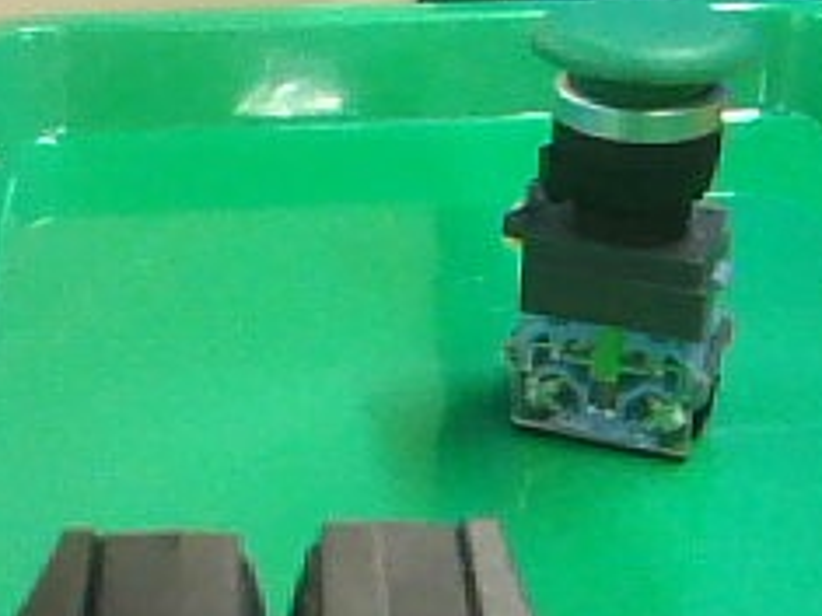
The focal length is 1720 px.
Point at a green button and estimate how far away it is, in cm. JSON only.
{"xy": [652, 47], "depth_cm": 27.4}
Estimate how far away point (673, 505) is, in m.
0.292
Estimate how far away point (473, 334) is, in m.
0.352
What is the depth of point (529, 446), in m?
0.310
